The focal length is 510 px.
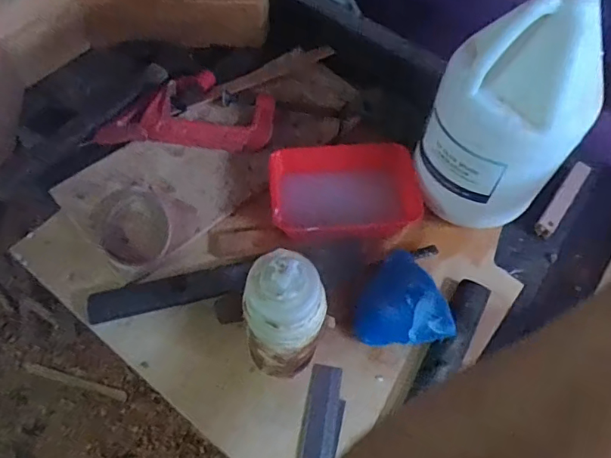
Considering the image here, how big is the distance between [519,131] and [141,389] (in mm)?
1137

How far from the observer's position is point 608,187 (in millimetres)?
713

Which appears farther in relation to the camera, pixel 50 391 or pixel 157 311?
pixel 50 391

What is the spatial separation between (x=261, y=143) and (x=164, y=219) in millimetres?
162

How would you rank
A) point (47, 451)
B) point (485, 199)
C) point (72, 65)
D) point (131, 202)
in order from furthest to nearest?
point (47, 451) → point (72, 65) → point (131, 202) → point (485, 199)

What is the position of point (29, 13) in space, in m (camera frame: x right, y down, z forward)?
(-0.402, -0.313, 0.741)

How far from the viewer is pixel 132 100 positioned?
0.719 metres

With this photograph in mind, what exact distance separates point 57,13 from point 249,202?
48.1cm

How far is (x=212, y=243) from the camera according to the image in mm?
602

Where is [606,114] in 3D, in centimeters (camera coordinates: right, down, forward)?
(63.8, -24.3, 107.9)

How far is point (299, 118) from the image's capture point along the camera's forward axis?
68.8cm

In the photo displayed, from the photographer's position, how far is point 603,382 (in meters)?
0.202

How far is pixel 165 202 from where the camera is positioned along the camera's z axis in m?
0.610

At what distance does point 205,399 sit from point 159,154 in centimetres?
31.0

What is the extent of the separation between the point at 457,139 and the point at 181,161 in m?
0.339

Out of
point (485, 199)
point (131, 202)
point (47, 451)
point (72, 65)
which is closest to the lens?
point (485, 199)

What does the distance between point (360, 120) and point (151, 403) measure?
93.7 centimetres

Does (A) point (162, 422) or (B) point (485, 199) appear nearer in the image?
(B) point (485, 199)

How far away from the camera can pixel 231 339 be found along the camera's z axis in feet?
1.737

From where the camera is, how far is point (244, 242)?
0.601m

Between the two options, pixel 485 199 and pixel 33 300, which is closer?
pixel 485 199

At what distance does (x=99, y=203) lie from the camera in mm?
608

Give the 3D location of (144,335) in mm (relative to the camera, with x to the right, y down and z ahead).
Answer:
(-170, 113, 537)
